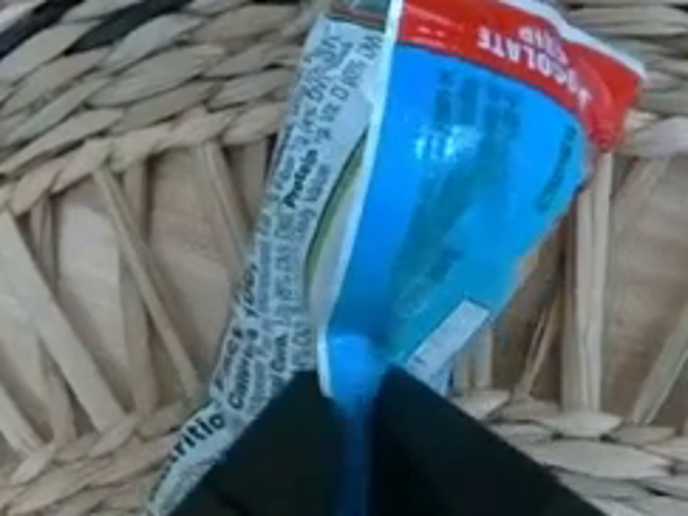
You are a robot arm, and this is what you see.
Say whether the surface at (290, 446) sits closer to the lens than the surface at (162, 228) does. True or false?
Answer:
true
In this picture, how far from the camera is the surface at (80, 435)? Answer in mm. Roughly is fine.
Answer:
130
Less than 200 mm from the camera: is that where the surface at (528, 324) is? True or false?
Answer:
true
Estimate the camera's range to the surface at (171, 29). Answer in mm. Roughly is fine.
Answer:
127
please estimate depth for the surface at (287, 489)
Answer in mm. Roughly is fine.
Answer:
76
